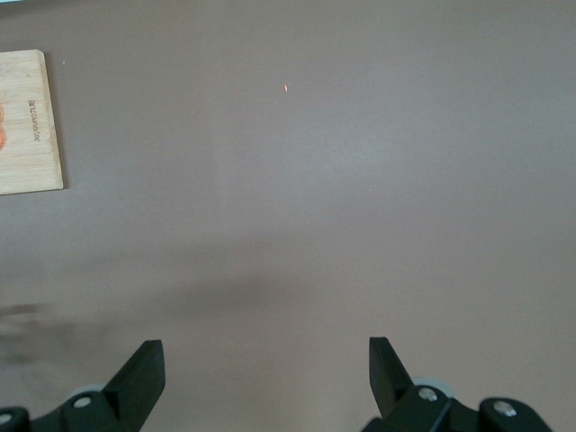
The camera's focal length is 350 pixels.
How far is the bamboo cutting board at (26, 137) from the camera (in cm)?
60.1
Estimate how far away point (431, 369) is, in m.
0.647
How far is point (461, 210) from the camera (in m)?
0.621
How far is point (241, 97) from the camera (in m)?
0.610
